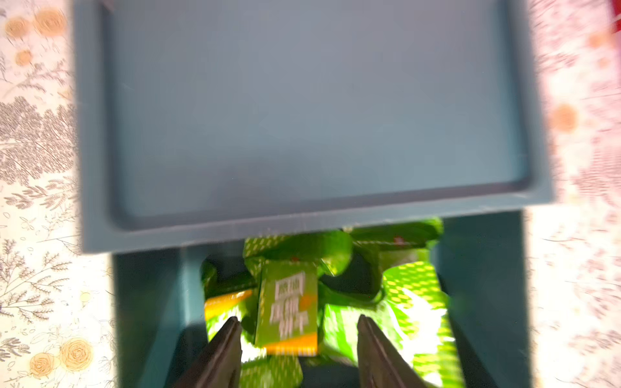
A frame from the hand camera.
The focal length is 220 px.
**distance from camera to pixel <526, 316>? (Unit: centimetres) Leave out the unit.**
9.8

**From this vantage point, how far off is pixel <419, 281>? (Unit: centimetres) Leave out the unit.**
12.0

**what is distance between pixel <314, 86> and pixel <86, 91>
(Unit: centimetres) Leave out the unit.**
7.9

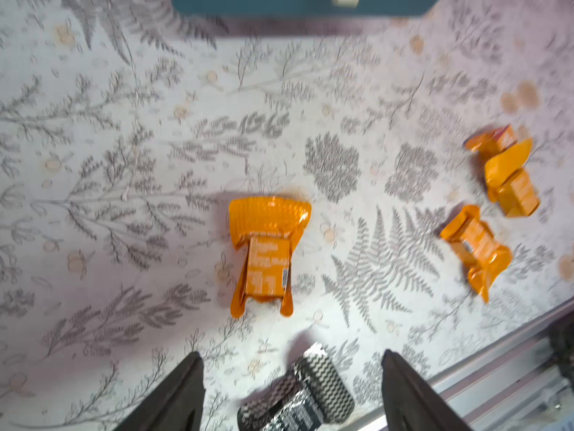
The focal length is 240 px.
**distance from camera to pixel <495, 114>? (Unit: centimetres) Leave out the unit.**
28.0

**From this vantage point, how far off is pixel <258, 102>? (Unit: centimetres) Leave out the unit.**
21.9

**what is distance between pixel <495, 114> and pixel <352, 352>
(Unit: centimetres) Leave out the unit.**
30.5

